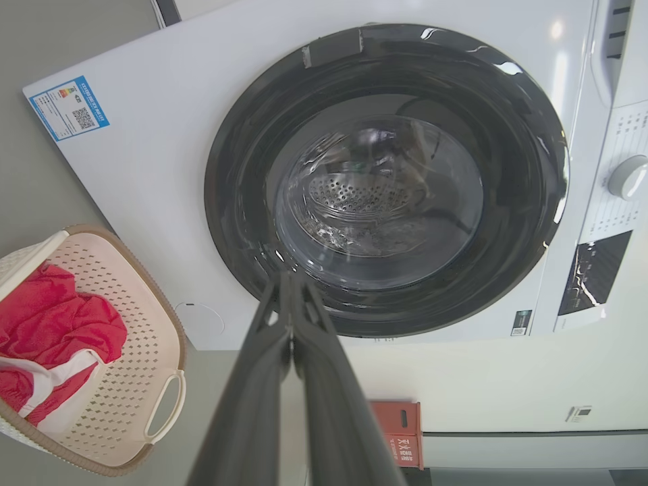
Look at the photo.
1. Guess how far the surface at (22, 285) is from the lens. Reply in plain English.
It's about 15.8 inches away.
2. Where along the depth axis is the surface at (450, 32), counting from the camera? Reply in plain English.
Approximately 13.0 inches.
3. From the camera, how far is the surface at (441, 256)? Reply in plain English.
The camera is 21.6 inches from the surface at (441, 256).
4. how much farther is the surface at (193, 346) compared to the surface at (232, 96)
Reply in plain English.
Something like 14.8 inches.
